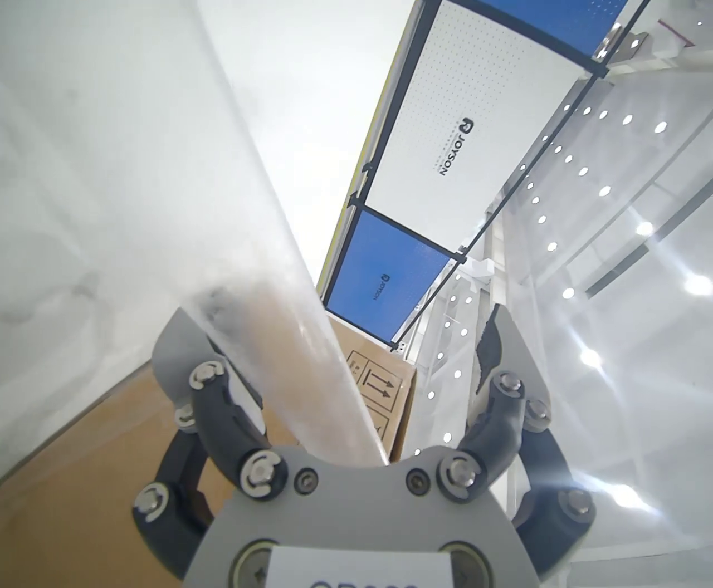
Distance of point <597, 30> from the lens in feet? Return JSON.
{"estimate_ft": 4.1}
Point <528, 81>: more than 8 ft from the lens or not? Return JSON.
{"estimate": false}
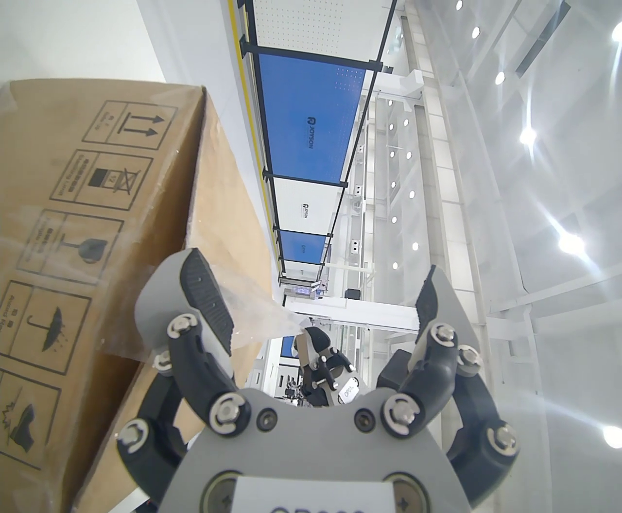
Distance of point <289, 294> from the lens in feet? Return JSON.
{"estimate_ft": 23.9}
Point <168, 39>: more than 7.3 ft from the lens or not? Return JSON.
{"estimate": false}
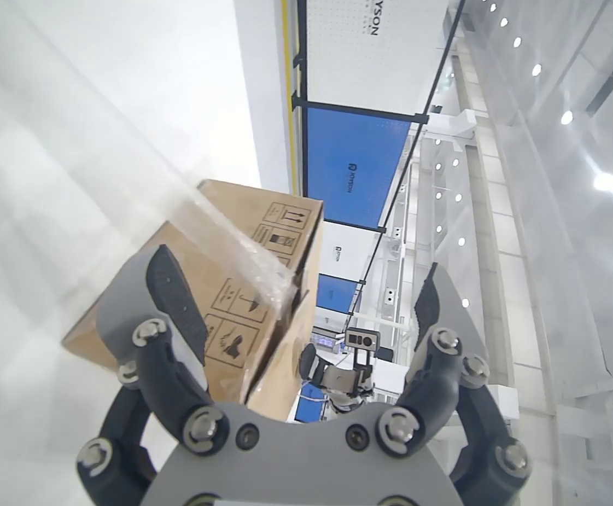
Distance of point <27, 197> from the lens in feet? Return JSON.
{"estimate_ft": 0.5}
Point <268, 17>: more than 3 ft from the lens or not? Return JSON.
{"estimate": true}
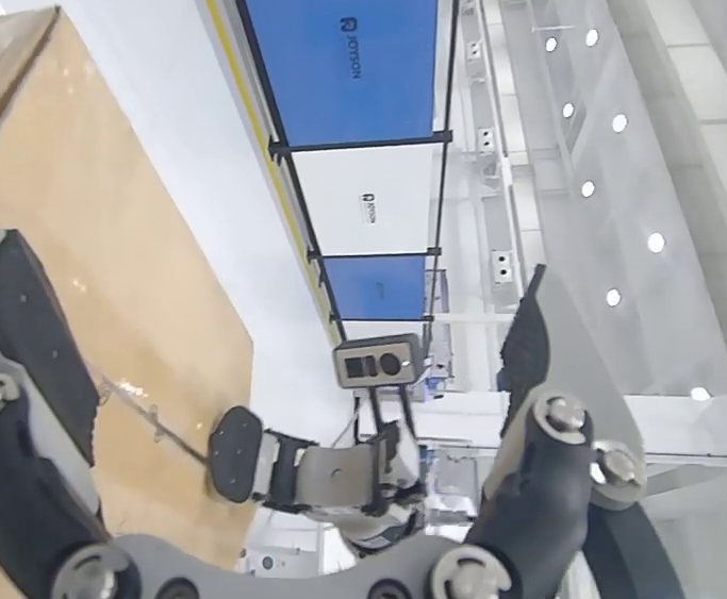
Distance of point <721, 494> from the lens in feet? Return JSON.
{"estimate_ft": 21.7}
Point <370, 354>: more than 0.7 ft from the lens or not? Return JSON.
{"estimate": true}
